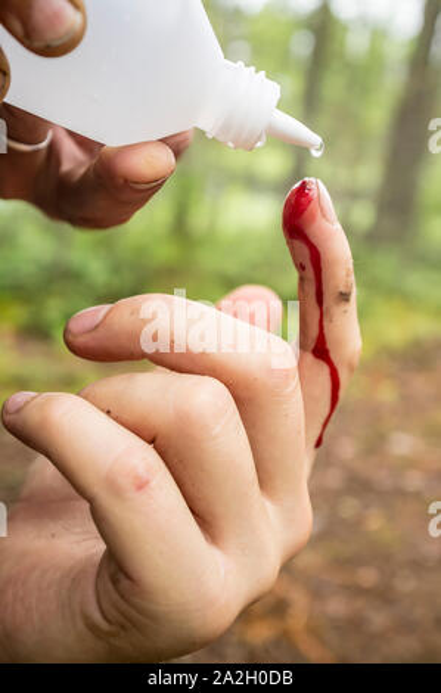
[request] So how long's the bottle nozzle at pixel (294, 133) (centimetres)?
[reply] 1.7
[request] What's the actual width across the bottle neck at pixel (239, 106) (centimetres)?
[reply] 2.3
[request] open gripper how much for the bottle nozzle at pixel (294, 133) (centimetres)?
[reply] 0.7
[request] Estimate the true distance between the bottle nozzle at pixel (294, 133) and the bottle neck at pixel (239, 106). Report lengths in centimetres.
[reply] 1.8
